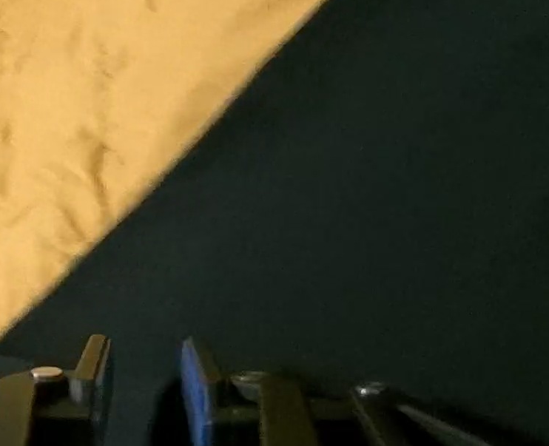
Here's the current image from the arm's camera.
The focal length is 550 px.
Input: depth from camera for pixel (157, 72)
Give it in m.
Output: around 0.359m
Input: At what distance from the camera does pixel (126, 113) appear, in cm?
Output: around 37.6cm
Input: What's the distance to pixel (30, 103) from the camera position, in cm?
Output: around 64.3cm
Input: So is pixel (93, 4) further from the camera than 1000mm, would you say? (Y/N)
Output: N
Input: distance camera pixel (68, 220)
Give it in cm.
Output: around 38.8cm
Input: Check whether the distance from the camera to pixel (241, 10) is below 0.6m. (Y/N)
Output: Y
